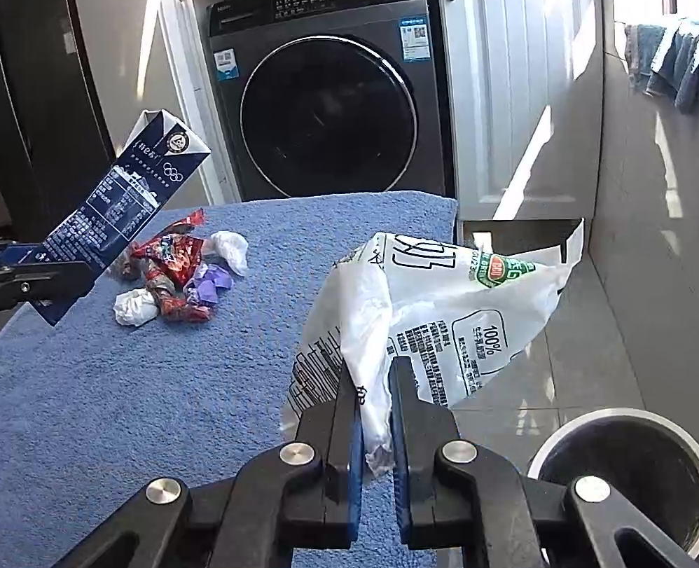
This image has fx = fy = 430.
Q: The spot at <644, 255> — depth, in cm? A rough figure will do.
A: Around 75 cm.
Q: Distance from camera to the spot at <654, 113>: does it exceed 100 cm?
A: no
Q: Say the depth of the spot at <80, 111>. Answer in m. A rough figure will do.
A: It's about 1.18 m away.
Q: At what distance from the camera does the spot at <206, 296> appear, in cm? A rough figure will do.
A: Roughly 42 cm.
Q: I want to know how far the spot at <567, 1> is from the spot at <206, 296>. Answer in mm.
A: Around 1016 mm.
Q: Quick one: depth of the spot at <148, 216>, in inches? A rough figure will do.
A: 8 in, roughly.
